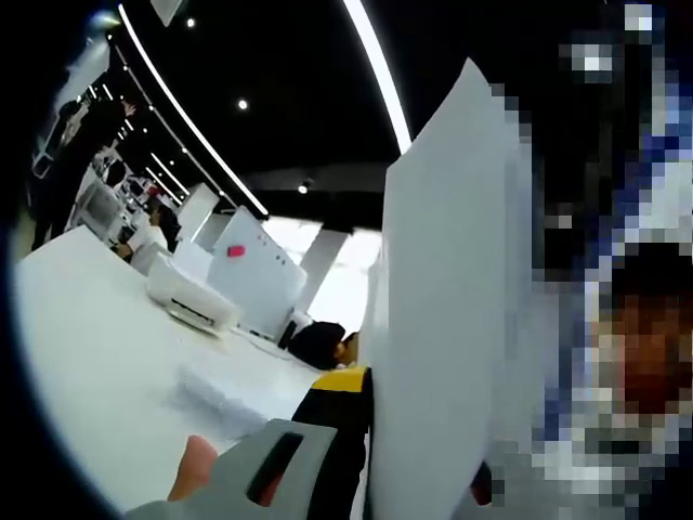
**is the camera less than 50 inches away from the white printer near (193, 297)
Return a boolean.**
True

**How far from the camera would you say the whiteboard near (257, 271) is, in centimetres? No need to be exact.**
Around 134 centimetres.

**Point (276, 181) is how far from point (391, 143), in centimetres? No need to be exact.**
Around 214 centimetres.

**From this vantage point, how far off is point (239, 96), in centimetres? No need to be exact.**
Around 208 centimetres.

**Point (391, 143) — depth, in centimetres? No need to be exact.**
Around 215 centimetres.

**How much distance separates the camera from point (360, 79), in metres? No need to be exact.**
Around 1.63 metres.

